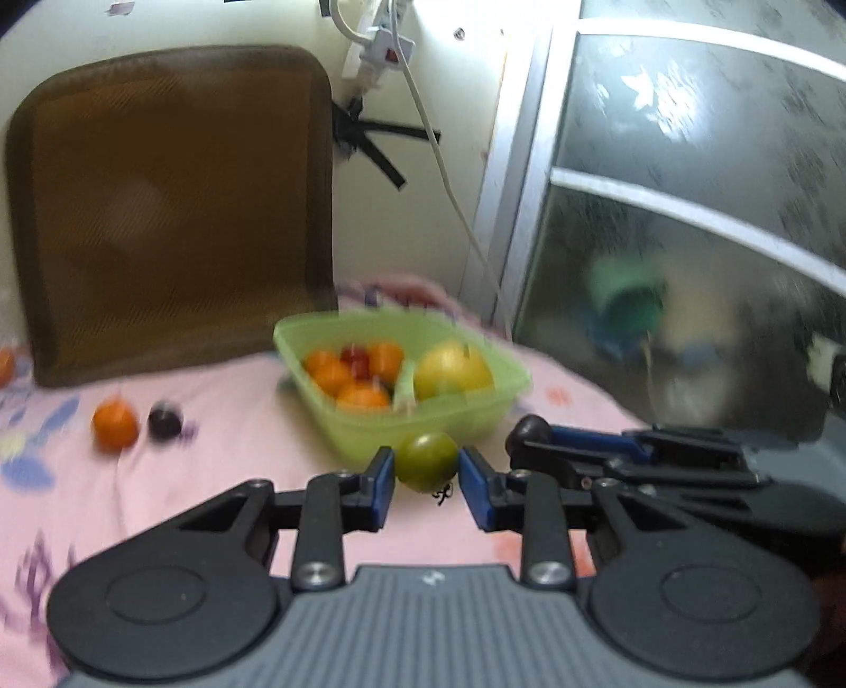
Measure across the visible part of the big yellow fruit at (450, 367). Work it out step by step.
Real span ≈ 5.9 cm
Opposite edges: (413, 375), (486, 361)
Span in the image = √((486 − 413)² + (375 − 361)²) = 74 px
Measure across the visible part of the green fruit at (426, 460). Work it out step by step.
Real span ≈ 2.3 cm
Opposite edges: (426, 433), (426, 493)
Span in the image = 493 − 433 = 60 px
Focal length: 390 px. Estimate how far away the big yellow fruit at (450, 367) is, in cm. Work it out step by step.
Depth = focal length × real span ÷ span in the image = 390 × 5.9 ÷ 74 = 31.1 cm
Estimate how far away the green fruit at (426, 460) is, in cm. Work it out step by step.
Depth = focal length × real span ÷ span in the image = 390 × 2.3 ÷ 60 = 14.9 cm
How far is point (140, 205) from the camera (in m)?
0.293
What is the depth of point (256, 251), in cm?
40.0
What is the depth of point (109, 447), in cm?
20.0
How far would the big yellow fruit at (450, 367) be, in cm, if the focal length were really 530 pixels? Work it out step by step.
Depth = focal length × real span ÷ span in the image = 530 × 5.9 ÷ 74 = 42.3 cm
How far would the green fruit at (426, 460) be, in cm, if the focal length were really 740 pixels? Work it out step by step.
Depth = focal length × real span ÷ span in the image = 740 × 2.3 ÷ 60 = 28.4 cm
